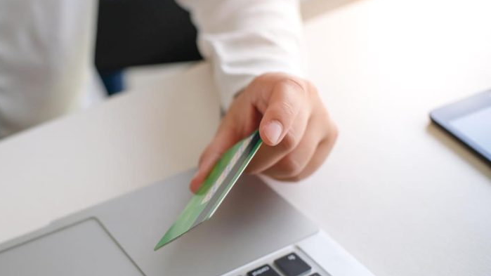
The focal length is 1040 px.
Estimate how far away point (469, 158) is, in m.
0.650
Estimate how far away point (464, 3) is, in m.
0.790
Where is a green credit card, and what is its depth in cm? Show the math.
Pixel: (214, 188)
Edges: (155, 250), (257, 130)
Apparent span = sqrt((257 - 155)^2 + (250 - 130)^2) = 157 px
Physical span: about 8.6 cm
Depth = focal length * physical span / apparent span = 1040 * 8.6 / 157 = 57.0 cm
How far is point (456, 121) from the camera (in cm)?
66.9
